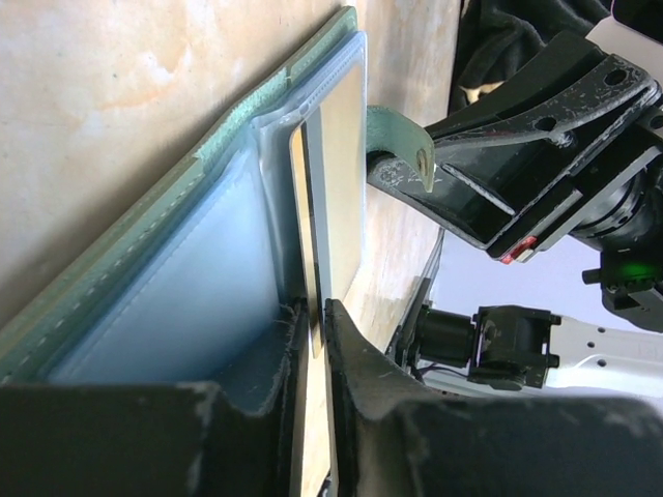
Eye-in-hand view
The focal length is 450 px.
Input: What's the front-to-back distance from the surface at [190, 180] to the surface at [654, 378], relative to the camera? Roughly is fine.
Output: about 13 inches
Input: Is it the case that the surface at [127, 325] lies farther from the camera than the surface at [322, 21]? Return a boolean.
Output: false
Input: Assess if the surface at [552, 222] is at a larger distance from the camera than the surface at [471, 282]. Return a boolean.
Output: false
Input: Estimate the real-world distance between the surface at [322, 21] and the surface at [190, 180]. Roughly is fine.
Output: about 3 inches
Input: the depth at the surface at [50, 108]? Roughly is fine.
Output: about 2 inches
Input: How far from the surface at [127, 325] is the surface at [471, 282]? Roughly is fine.
Output: about 32 inches
